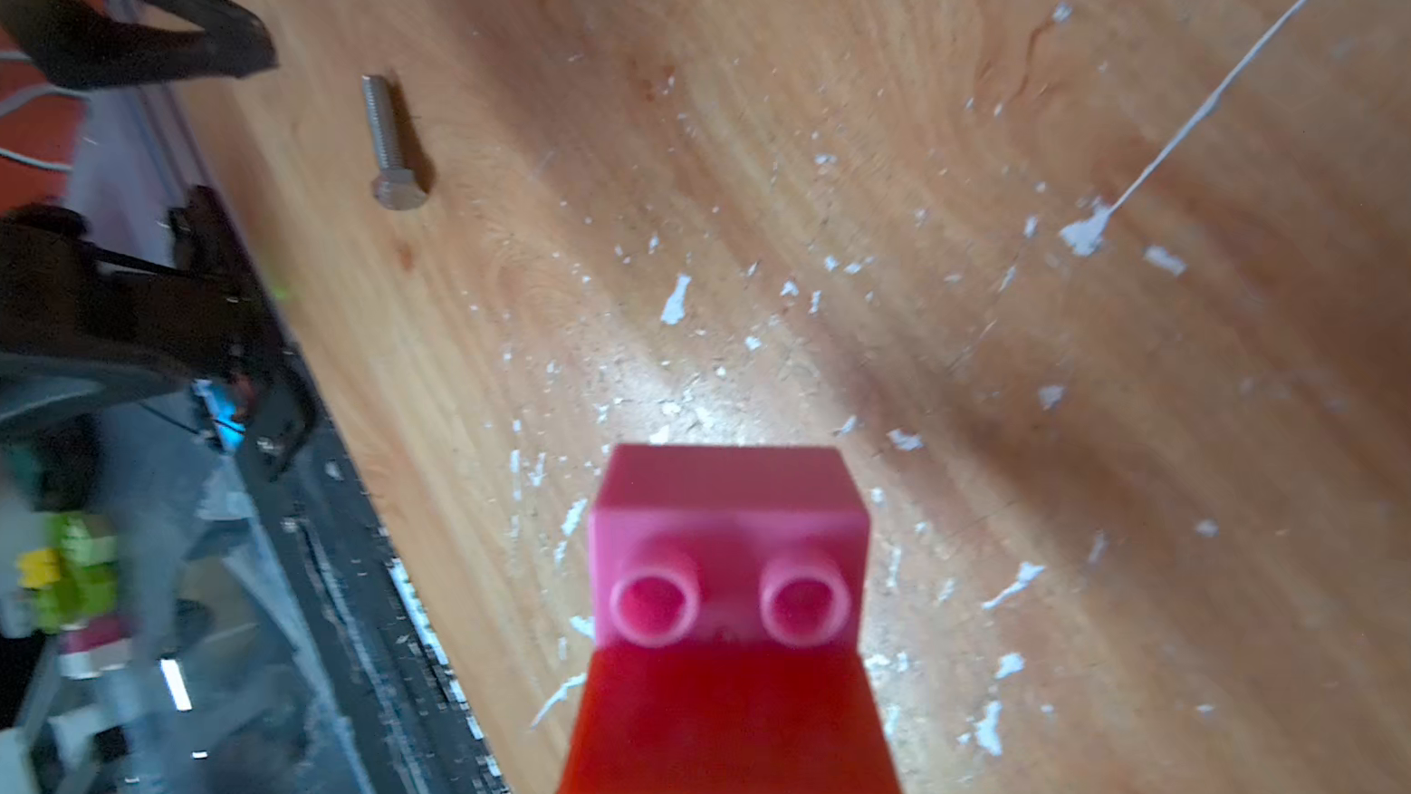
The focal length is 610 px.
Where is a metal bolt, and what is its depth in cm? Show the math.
Position in the image: (391, 143)
Edges: (363, 75), (405, 210)
Apparent size = √((405 - 363)² + (210 - 75)²) = 141 px
Real size ≈ 7.3 cm
Distance from the camera = focal length · real size / apparent size = 610 · 7.3 / 141 = 31.6 cm
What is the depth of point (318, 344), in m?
0.375
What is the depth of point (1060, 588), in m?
0.182
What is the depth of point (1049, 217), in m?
0.176
